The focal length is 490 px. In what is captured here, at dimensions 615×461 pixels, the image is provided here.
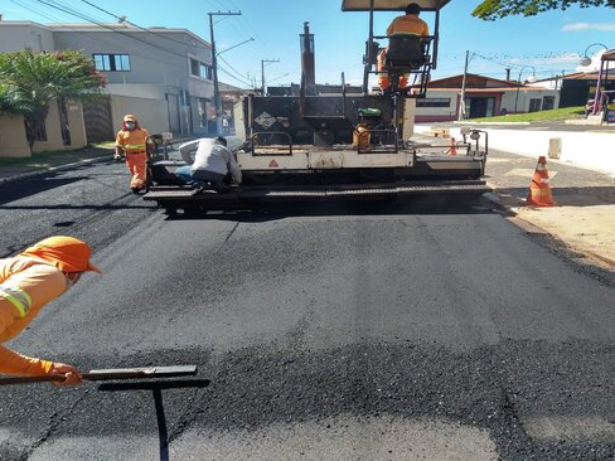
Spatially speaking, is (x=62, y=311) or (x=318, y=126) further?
(x=318, y=126)

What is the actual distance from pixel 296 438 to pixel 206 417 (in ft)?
1.85

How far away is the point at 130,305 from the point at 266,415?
84.7 inches

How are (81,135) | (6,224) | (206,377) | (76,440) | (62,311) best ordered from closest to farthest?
(76,440) → (206,377) → (62,311) → (6,224) → (81,135)

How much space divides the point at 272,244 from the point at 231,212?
2216mm

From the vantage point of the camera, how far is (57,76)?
794 inches

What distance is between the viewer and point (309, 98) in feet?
28.9

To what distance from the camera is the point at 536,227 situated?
6992 millimetres

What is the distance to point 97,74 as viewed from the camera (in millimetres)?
24813

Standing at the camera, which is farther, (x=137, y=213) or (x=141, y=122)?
(x=141, y=122)

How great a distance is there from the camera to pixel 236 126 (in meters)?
9.99

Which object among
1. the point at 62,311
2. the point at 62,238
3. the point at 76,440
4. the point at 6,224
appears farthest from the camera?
the point at 6,224

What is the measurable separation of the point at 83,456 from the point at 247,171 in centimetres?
588

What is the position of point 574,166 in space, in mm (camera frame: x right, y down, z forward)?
(7154, -1709, 12868)

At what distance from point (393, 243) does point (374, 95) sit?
12.0 ft

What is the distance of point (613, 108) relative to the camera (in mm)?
19323

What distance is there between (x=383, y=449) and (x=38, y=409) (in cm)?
206

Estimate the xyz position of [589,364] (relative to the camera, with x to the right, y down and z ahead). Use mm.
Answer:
(1906, 907, 3241)

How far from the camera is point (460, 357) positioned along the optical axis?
3391 mm

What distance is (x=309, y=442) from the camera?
8.62 feet

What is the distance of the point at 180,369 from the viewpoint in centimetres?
244

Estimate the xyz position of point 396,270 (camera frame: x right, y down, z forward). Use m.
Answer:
(0.95, 0.42, 5.19)

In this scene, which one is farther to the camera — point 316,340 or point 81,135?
point 81,135
